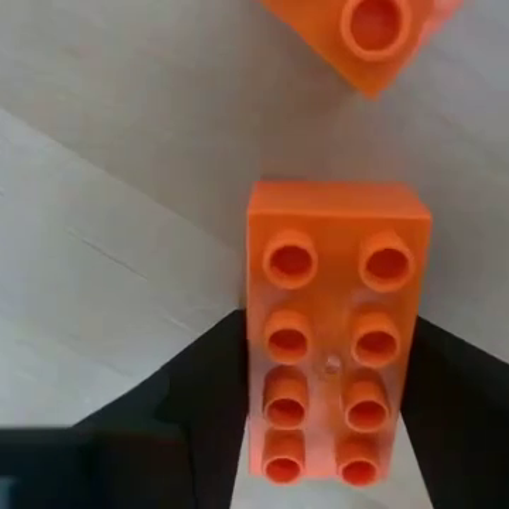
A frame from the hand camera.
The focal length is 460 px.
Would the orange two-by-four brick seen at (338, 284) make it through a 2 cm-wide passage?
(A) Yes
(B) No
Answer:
B
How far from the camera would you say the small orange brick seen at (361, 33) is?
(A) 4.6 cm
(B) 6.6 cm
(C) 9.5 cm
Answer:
B
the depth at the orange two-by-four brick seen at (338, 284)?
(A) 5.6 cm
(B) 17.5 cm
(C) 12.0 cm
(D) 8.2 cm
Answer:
D
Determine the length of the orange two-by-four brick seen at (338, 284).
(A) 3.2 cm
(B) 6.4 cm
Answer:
B
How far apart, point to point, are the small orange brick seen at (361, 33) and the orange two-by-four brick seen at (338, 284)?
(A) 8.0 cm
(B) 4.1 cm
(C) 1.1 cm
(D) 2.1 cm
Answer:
B
